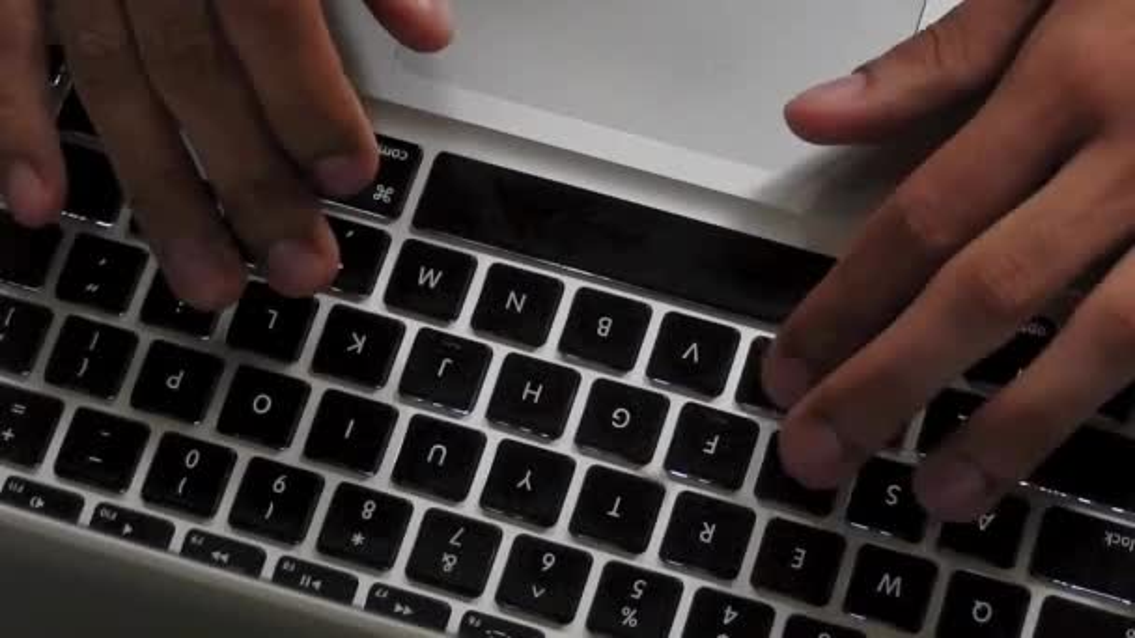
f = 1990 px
Operator: What distance is the black keyboard key at (x=616, y=239) from the camera at?
1) 0.23 meters
2) 0.42 meters
3) 0.12 meters
4) 0.07 meters
Robot: 2)
Operator: What's the distance to the point at (x=30, y=92) from the camera position?
1) 0.24 meters
2) 0.43 meters
Robot: 2)
Operator: Find the distance between the point at (x=1012, y=429) and the camera.
1) 0.83 meters
2) 0.57 meters
3) 1.20 meters
4) 0.40 meters
Robot: 4)
Operator: How far does the point at (x=221, y=471) lie from the point of view of this shot?
1) 0.42 meters
2) 0.23 meters
3) 0.13 meters
Robot: 1)
Operator: What's the depth of the point at (x=872, y=549) in this frame?
1) 0.04 meters
2) 0.09 meters
3) 0.19 meters
4) 0.41 meters
Robot: 4)
